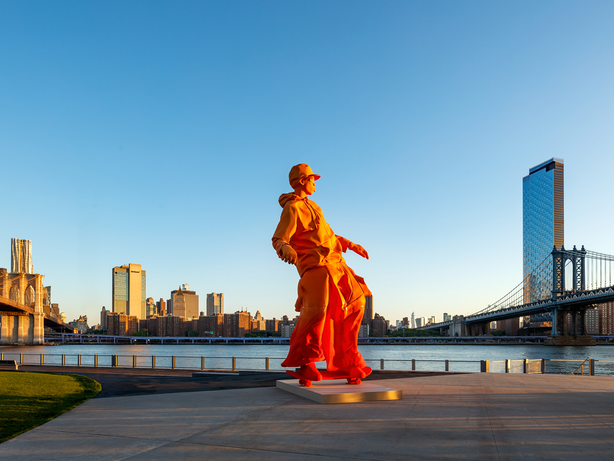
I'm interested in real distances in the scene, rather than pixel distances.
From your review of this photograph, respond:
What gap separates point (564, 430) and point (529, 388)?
439 cm

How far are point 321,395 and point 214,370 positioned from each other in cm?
851

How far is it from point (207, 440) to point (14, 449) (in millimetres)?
1899

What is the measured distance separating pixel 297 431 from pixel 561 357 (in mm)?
55217

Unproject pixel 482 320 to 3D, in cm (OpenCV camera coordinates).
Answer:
(2803, 1429, 7903)

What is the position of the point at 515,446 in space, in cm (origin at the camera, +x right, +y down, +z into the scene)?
(204, 211, 486)

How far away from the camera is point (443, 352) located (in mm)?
69117

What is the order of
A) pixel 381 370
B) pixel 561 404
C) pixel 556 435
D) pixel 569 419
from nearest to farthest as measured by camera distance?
pixel 556 435 < pixel 569 419 < pixel 561 404 < pixel 381 370

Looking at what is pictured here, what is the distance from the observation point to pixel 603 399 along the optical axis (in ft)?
26.7

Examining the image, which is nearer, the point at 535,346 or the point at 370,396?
the point at 370,396

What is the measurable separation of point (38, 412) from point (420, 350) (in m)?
73.2

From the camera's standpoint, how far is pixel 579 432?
215 inches

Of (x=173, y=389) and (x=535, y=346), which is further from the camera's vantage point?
(x=535, y=346)

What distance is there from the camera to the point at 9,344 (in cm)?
6560

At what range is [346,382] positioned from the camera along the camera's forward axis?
29.9ft

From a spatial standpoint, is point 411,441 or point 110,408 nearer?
point 411,441

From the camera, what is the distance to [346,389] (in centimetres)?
803

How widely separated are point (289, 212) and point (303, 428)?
4.17 m

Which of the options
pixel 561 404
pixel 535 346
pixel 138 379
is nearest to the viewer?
pixel 561 404

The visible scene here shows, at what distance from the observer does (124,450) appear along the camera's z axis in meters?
4.88

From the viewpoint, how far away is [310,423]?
604 centimetres

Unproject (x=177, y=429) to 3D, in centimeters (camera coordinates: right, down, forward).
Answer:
(-150, 232, 578)

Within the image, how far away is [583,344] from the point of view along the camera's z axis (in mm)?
69311
